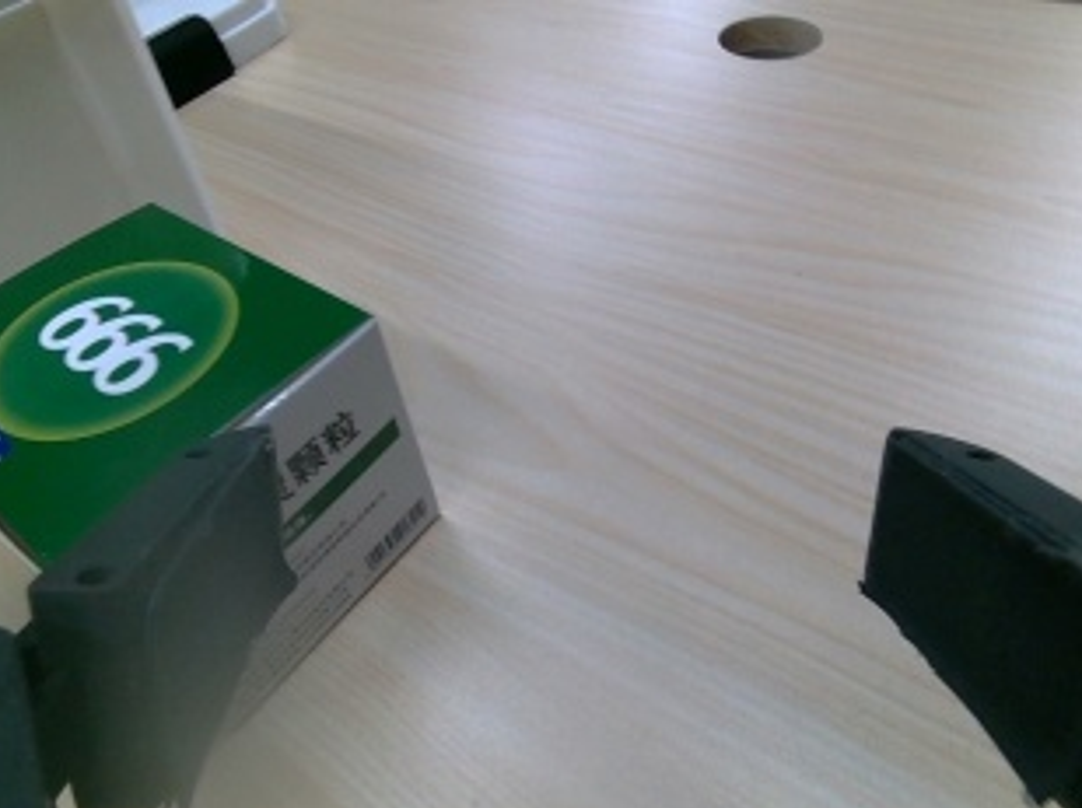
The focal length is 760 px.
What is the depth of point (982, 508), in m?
0.076
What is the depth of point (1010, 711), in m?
0.074
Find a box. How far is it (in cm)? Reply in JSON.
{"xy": [155, 341], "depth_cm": 15.6}
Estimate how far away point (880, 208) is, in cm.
27.6
